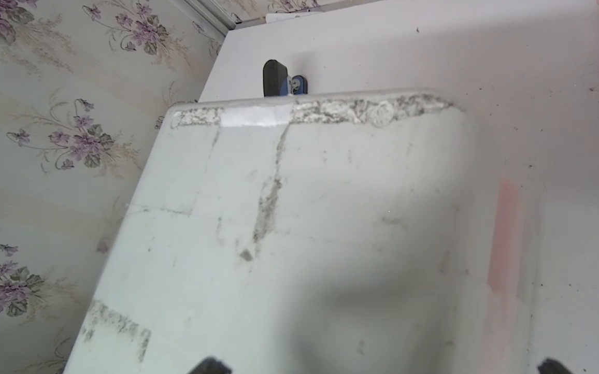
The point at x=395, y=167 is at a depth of 11.2 cm.
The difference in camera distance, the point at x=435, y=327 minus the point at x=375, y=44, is -37.5 cm.
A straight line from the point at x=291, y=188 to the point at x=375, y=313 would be 5.7 cm long.
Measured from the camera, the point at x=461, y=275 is 10.3 cm away.
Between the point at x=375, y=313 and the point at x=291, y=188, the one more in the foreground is the point at x=375, y=313.
